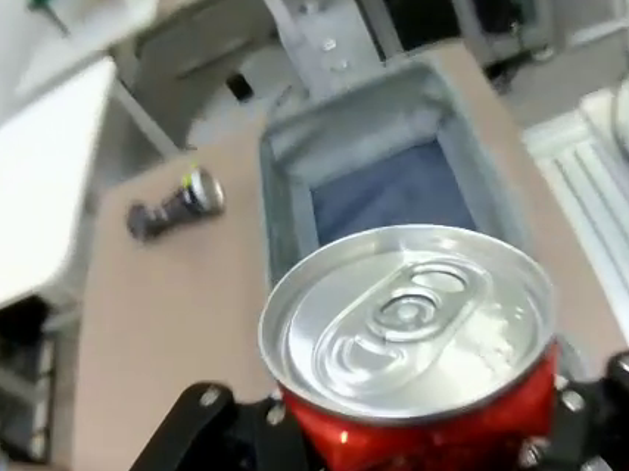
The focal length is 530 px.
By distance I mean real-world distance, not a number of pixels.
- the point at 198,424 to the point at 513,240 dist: 0.351 m
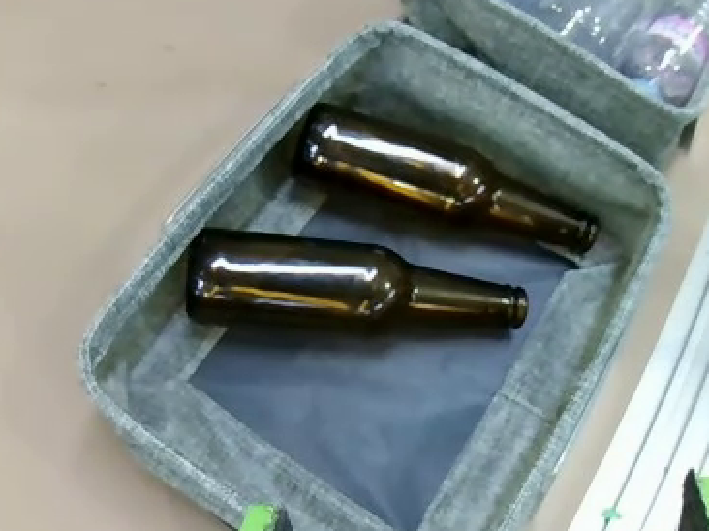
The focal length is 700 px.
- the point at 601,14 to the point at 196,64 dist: 0.310 m
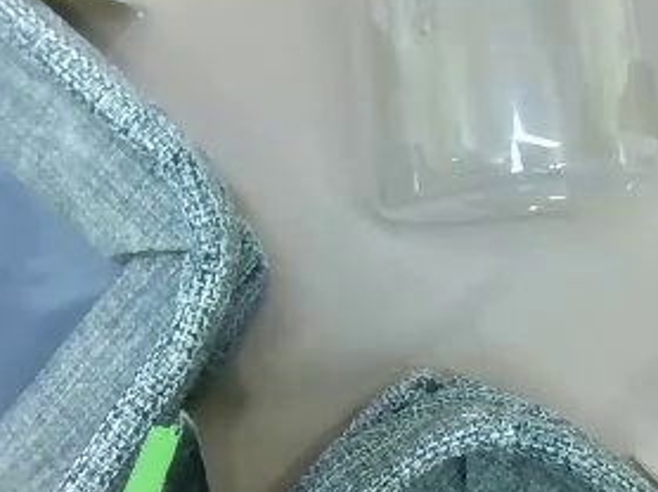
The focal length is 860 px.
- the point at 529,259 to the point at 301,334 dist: 0.075 m
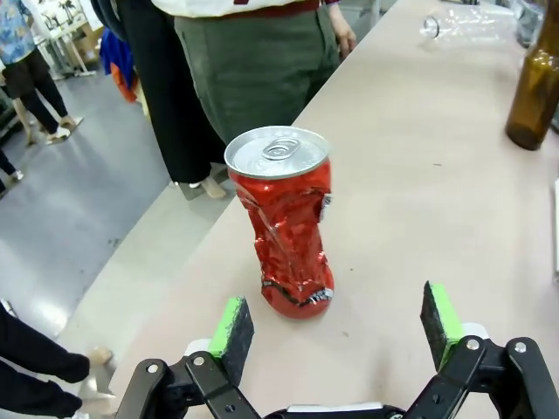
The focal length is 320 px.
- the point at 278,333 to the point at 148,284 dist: 1.228 m
